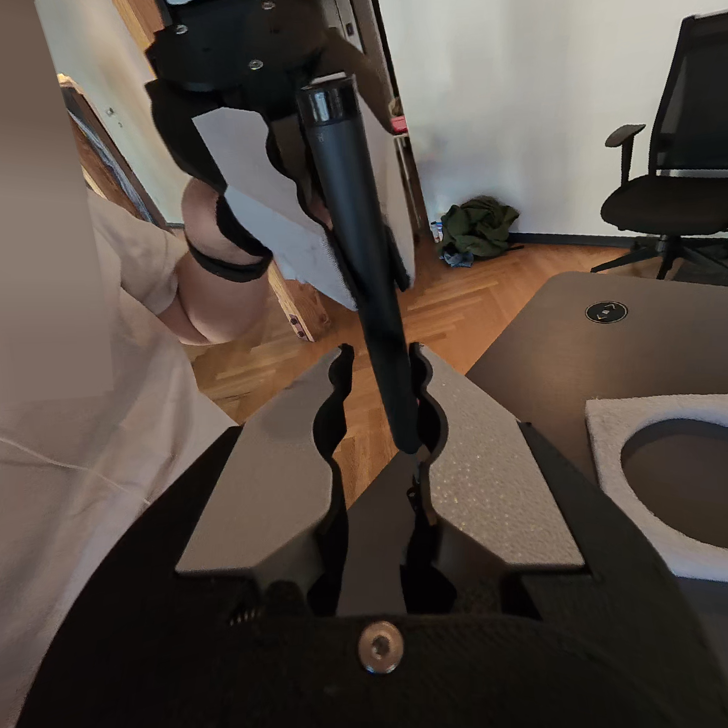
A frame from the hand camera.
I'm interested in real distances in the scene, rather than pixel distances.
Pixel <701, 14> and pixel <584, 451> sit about two hundred twenty-six centimetres from each other.
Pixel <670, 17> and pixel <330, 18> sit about three hundred seventeen centimetres from each other.
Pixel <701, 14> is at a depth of one hundred fifty-two centimetres.
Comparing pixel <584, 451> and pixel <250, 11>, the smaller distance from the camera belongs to pixel <250, 11>.
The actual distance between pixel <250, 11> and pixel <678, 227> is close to one hundred eighty-seven centimetres.
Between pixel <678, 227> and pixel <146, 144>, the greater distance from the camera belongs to pixel <146, 144>.
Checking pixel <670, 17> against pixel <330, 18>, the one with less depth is pixel <670, 17>.
